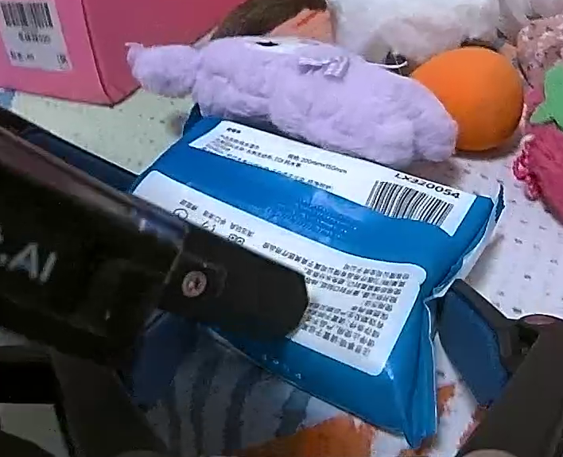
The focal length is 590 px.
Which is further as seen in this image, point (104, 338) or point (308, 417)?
point (308, 417)

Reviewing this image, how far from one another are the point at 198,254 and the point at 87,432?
0.04m

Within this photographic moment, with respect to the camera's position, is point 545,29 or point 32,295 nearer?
point 32,295

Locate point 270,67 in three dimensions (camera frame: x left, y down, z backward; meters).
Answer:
(0.004, -0.054, -0.197)

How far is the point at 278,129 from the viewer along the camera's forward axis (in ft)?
0.65

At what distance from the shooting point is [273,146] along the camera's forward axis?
184 mm

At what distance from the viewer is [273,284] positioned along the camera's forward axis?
0.12 m

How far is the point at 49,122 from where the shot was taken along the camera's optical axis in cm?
27.0

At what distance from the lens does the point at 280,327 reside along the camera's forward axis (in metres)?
0.13

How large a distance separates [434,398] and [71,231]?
9.5 centimetres

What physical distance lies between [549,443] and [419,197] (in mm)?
95

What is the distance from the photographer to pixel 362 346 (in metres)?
0.13

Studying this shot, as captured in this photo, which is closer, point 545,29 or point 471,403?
point 471,403

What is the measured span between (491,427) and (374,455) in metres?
0.08

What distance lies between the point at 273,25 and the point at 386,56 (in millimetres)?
53

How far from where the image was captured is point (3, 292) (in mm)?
63

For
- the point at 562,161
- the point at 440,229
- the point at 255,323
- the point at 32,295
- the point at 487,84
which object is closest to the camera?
the point at 32,295

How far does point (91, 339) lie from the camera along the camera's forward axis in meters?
0.07

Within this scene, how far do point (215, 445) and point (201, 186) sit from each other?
0.250 feet

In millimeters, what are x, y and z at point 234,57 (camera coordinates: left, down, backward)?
(17, -61, -206)

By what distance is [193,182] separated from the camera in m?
0.18

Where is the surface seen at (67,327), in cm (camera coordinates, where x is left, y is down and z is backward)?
(2.6, 1.3, -6.9)

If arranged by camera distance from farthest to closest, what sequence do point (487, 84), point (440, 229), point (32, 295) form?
point (487, 84)
point (440, 229)
point (32, 295)
